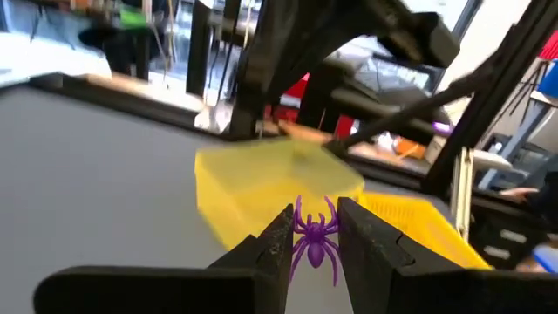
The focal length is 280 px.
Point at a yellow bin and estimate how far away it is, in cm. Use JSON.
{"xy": [255, 174], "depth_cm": 39.2}
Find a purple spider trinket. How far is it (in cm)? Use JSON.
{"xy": [315, 230], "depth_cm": 10.8}
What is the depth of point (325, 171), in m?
0.405
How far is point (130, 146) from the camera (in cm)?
40.7
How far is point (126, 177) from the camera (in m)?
0.349
